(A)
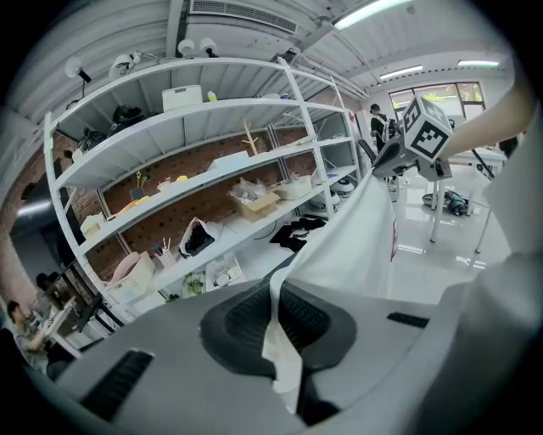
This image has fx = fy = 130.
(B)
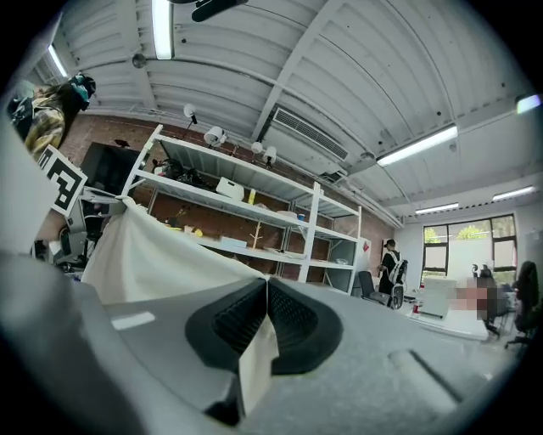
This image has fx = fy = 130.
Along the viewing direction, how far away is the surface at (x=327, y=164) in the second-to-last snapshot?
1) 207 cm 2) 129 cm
1
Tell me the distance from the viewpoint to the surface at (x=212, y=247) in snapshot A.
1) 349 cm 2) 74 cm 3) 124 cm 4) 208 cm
2
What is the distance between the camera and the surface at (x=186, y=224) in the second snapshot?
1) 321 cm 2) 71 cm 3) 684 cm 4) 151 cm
4
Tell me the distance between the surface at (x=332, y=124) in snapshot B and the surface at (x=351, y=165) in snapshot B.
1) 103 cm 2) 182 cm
1
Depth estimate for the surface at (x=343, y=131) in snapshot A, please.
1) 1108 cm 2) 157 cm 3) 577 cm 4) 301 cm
2
